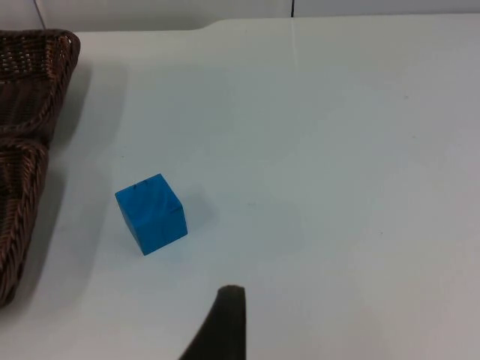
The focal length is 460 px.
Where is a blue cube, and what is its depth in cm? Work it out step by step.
Location: (152, 210)
Edge pixels: (138, 183), (169, 243)
Span in the image = √((169 - 138)² + (243 - 183)²) = 68 px
Real span ≈ 6.7 cm
Distance from the camera = focal length × real span / span in the image = 460 × 6.7 / 68 = 45.3 cm
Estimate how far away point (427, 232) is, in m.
0.461
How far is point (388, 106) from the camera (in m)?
0.584
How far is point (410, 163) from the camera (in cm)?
52.1
